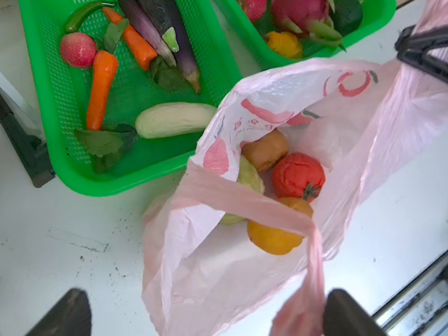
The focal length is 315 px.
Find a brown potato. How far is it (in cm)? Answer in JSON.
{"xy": [266, 148], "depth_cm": 44.2}
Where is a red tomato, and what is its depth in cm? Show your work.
Position in the image: (297, 175)
Edges: (296, 197), (300, 153)
Size in the image = √((300 - 296)² + (197 - 153)²) = 44 px
Real size ≈ 5.8 cm
Depth = focal length · real size / size in the image = 315 · 5.8 / 44 = 41.5 cm
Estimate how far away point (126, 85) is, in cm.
51.7
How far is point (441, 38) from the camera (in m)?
0.189
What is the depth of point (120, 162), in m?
0.476
